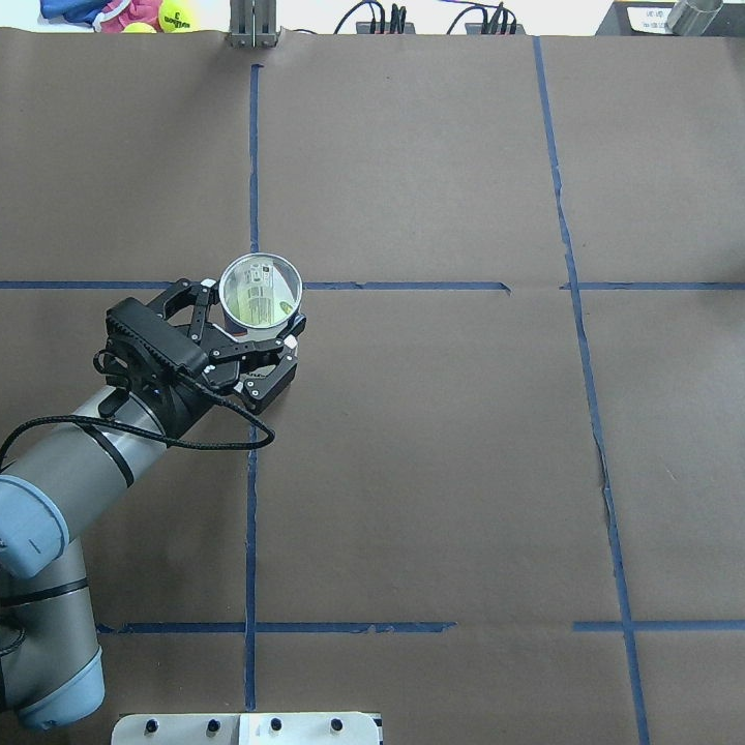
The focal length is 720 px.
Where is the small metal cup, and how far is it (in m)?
(684, 21), 1.077 m
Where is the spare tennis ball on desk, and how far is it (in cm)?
(173, 16), 112.0 cm
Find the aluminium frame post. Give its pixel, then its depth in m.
(252, 25), 0.993 m
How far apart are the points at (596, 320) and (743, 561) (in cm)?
31.0
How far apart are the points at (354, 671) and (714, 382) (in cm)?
54.2
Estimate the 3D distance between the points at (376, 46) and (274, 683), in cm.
84.9
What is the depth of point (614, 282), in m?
0.902
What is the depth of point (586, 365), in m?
0.862
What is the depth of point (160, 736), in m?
0.706
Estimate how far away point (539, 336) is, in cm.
87.8
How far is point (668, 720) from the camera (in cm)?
73.1
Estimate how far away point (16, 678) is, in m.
0.582
